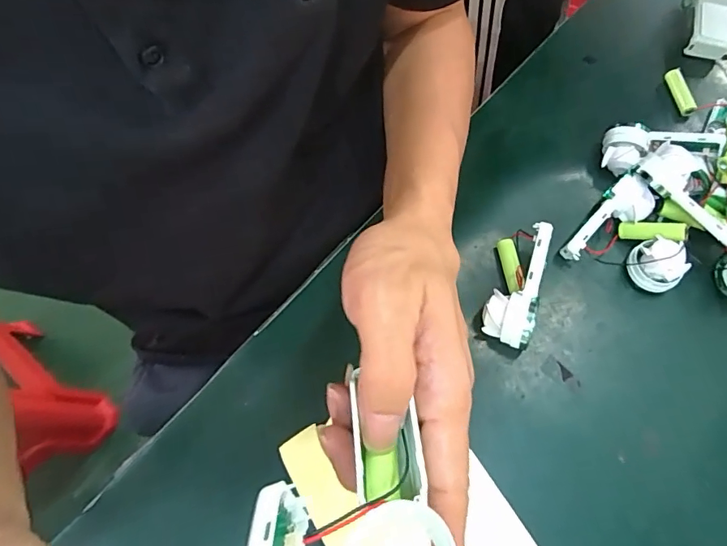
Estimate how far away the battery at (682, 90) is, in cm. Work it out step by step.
Opposite edges: (669, 70), (690, 116)
True size ≈ 5.1 cm
Size in pixels = √((690 − 669)² + (116 − 70)²) = 51 px
Focal length ≈ 460 px
Distance from the camera = focal length × true size / size in pixels = 460 × 5.1 / 51 = 46.0 cm
